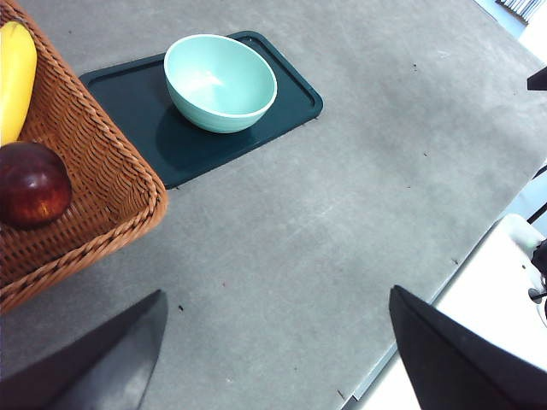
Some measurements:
1. Locate the banana in 3D relative to the camera. Output x, y, z in meters, where the axes are x right, y down, z forward.
-0.222, -0.132, 0.329
